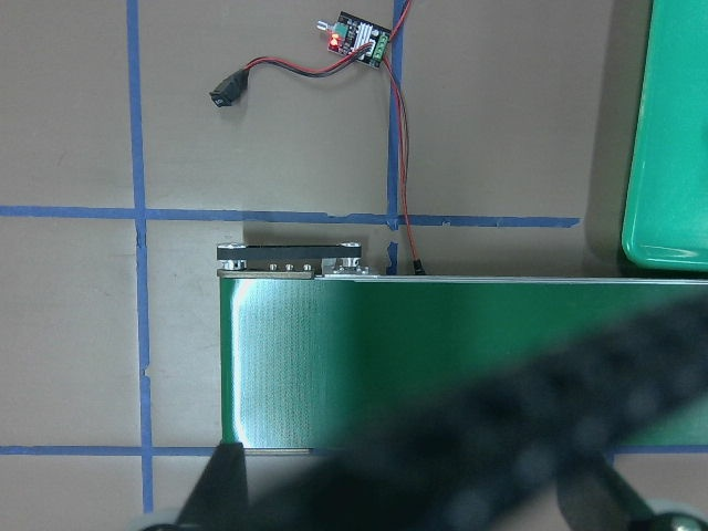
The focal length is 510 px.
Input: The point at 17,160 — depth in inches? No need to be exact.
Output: 19
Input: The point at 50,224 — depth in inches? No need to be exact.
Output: 19
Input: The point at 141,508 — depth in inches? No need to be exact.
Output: 21
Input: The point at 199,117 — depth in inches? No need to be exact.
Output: 19
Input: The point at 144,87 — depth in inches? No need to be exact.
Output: 19
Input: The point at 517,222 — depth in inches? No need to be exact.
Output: 20
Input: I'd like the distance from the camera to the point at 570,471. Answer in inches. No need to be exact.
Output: 5
